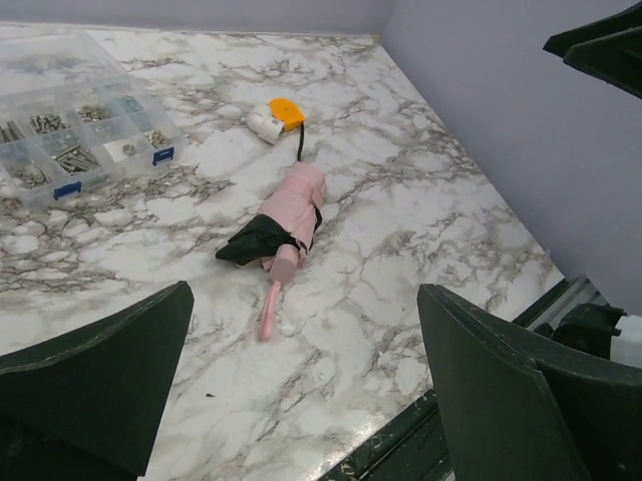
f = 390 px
If the hand keeps moving straight where it points, how far until the fingertips are level with the pink strap at (268, 310)?

162 mm.

How far to the side of the end effector does the pink strap at (268, 310) lie?

60 mm to the left.

